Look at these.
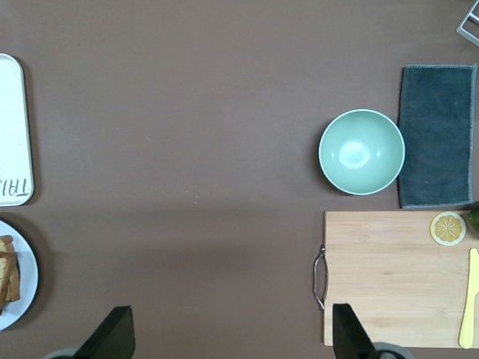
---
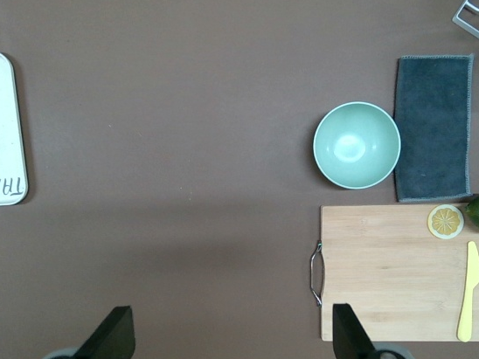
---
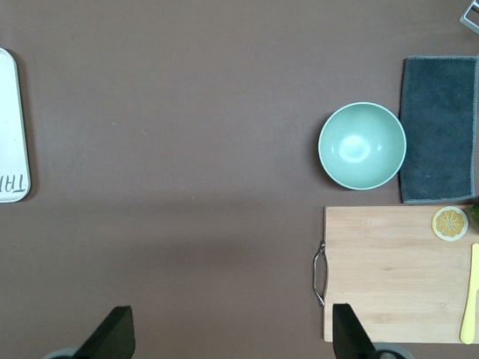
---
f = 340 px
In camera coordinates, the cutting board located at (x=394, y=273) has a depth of 554 mm.
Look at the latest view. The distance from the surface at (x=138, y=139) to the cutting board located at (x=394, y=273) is 493 mm.
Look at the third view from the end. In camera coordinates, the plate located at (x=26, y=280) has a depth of 610 mm.
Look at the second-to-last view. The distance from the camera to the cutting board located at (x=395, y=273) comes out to 556 mm.
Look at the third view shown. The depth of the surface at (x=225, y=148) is 578 mm.
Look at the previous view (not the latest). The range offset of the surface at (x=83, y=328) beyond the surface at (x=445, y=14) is 81 mm.
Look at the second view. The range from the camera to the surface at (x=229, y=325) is 595 mm.
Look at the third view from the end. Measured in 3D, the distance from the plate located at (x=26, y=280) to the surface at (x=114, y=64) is 412 mm.
